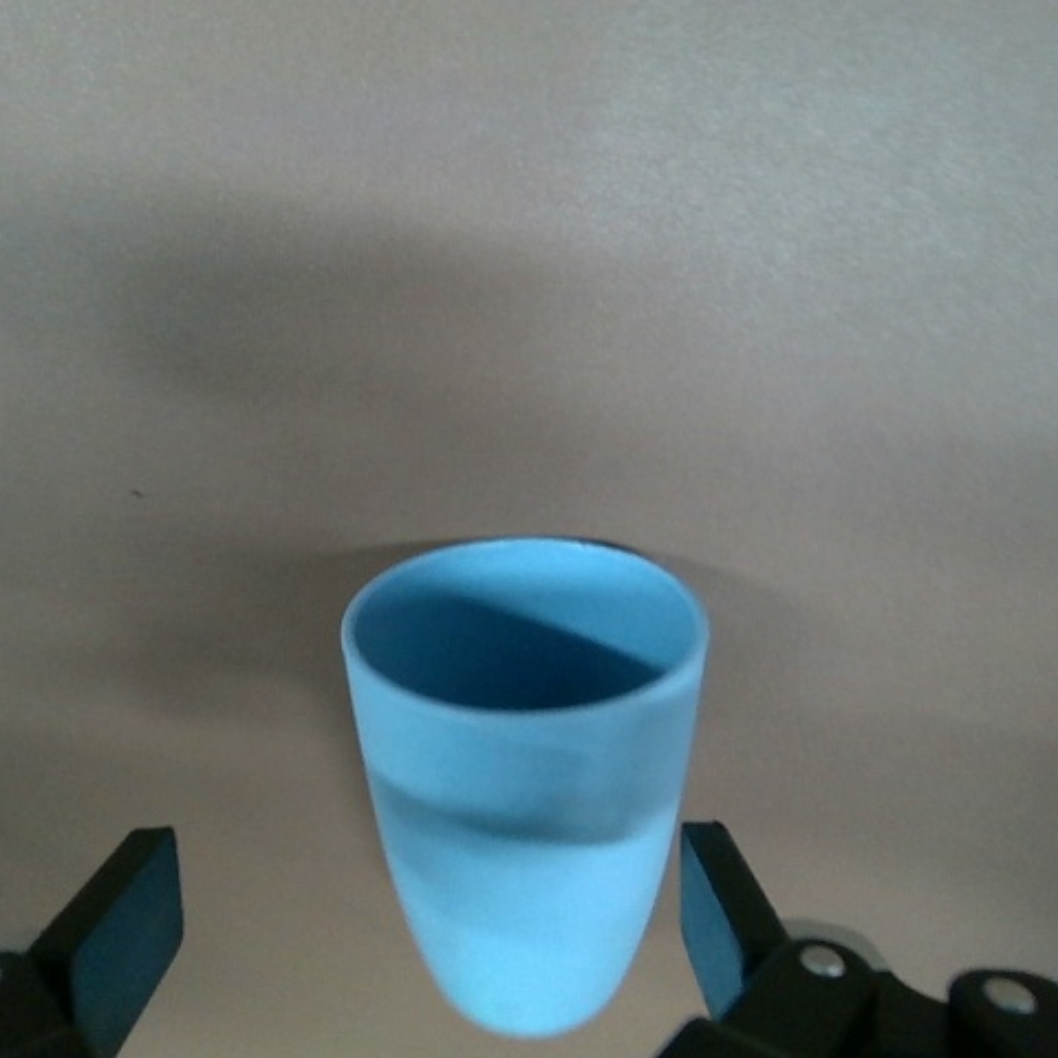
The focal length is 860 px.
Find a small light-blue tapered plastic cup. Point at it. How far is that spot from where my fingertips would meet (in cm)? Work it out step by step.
Where the fingertips would meet: at (432, 843), depth ≈ 16.4 cm
Small light-blue tapered plastic cup: at (523, 673), depth ≈ 22.6 cm
Forward = object depth − fingertip depth = 22.6 − 16.4 = 6.2 cm
Right of the fingertips ≈ 2.0 cm
Down from the fingertips ≈ -2.2 cm
Straight-line distance = √(forward² + right² + down²) = √(6.2² + 2.0² + (-2.2)²) = 6.9 cm
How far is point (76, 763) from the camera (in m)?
0.248
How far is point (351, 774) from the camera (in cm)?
24.2
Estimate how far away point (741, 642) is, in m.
0.219
